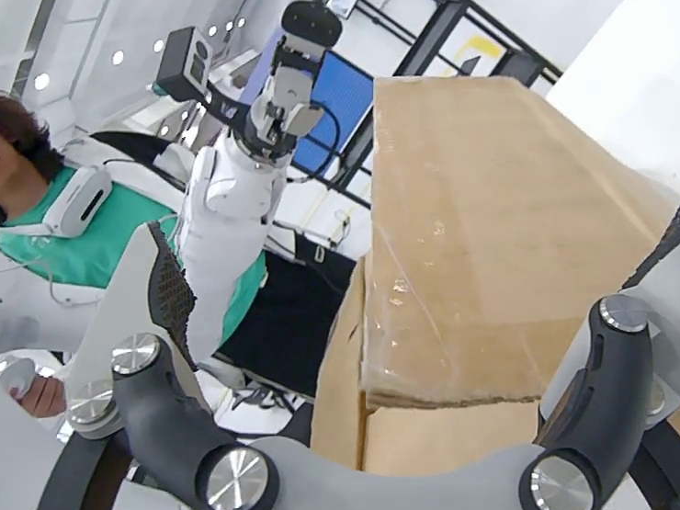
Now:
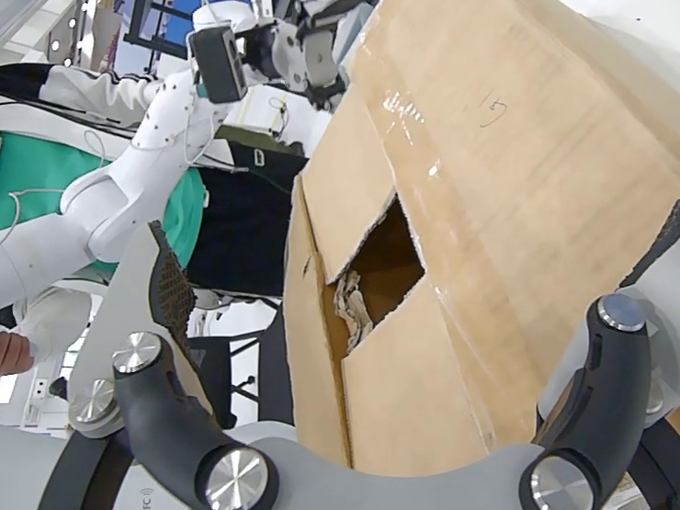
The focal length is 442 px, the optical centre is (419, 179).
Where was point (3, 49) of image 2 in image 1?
[121, 123]
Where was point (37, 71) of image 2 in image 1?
[157, 142]
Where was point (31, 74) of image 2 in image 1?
[152, 144]
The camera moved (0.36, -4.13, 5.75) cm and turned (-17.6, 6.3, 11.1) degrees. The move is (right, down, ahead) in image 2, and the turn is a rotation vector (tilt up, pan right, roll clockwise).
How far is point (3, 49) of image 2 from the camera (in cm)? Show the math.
Same point in image 1: (121, 123)
Lens distortion: too large to triangulate
Depth by eye ≈ 447.2 cm
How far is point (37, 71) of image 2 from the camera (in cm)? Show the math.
Same point in image 1: (157, 142)
Lens distortion: too large to triangulate
Depth by eye ≈ 81.0 cm
